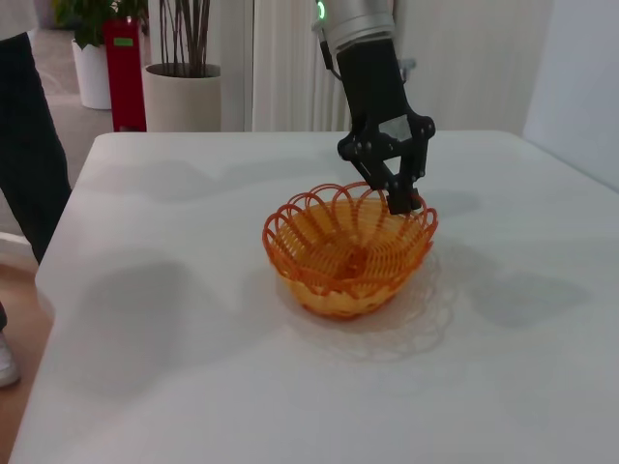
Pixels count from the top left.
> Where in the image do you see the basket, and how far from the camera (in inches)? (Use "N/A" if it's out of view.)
column 348, row 246, 20 inches
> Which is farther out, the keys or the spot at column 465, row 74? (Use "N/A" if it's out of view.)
N/A
